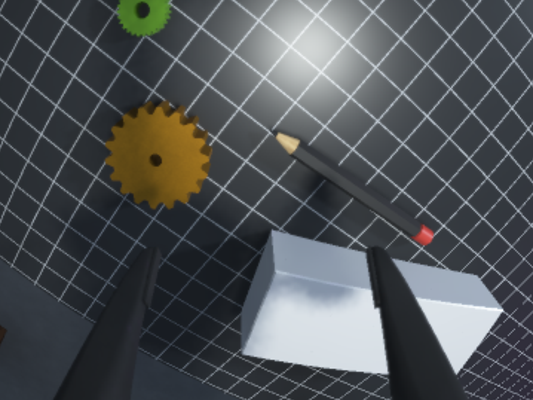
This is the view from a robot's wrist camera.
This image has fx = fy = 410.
fingertips → the box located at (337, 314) (m)	0.080
the gear located at (132, 9) lateral displacement from the gripper axis (m)	left by 0.060
estimated depth of the gear located at (132, 9) (m)	0.168
range to the gear located at (164, 142) from gripper tips (m)	0.076
viewer distance to the pencil (m)	0.205
the pencil L/R of the fingertips	right
